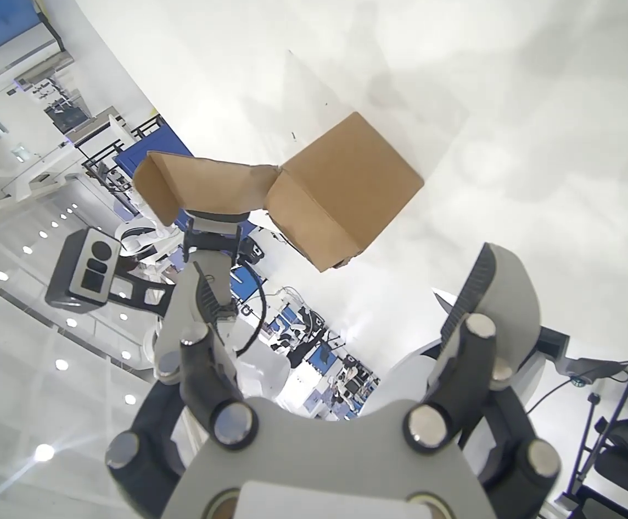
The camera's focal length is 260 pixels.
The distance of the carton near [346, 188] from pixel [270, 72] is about 0.147 m.
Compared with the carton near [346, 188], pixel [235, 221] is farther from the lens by 0.071 m.
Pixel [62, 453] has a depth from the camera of 3.333 m.
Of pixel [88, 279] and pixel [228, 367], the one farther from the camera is pixel [88, 279].
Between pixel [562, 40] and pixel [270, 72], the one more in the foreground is pixel [562, 40].
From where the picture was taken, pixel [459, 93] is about 0.136 m away.
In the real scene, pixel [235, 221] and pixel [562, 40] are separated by 0.243 m, point to point.
